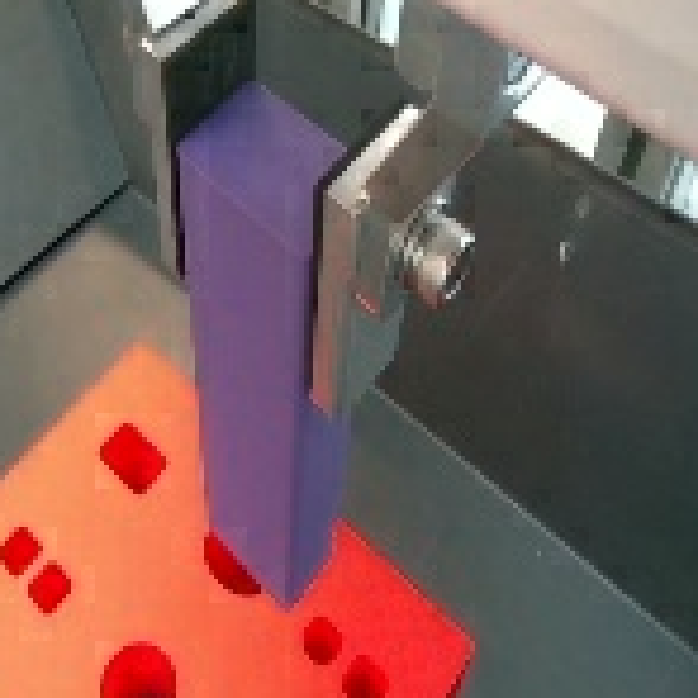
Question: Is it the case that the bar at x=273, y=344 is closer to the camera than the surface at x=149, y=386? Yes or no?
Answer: Yes

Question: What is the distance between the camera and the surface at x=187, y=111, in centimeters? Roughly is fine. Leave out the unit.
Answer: 13

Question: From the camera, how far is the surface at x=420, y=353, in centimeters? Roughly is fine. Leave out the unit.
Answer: 47

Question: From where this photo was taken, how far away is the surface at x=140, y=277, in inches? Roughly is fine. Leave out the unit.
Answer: 21

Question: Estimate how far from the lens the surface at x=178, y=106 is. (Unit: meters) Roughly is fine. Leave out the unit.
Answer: 0.13

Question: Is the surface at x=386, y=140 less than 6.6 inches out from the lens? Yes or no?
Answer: Yes

